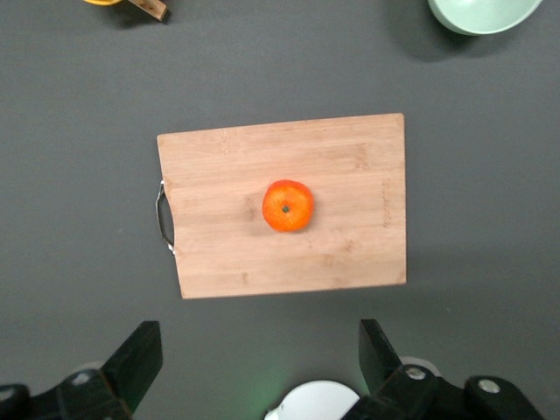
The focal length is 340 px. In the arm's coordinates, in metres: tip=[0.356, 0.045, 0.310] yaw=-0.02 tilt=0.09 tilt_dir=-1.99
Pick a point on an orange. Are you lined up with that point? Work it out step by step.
Orange: at (288, 206)
Where the gripper would land: (281, 227)
Error right in the image ≈ 0.008 m
Error up in the image ≈ 0.027 m
Image right, in the arm's axes = (cos(yaw), sin(yaw)) = (cos(-0.02), sin(-0.02)) = (1.000, -0.020)
Image up, in the arm's axes = (-sin(yaw), cos(yaw)) = (0.020, 1.000)
Move = error right × image right + error up × image up = 0.008 × (1.000, -0.020) + 0.027 × (0.020, 1.000) = (0.009, 0.027) m
Goal = tip + move = (0.356, 0.045) + (0.009, 0.027) = (0.365, 0.072) m
Length of the move = √(0.009² + 0.027²) = 0.028 m
Lined up (within 0.02 m)? 0.028 ≥ 0.02, so no
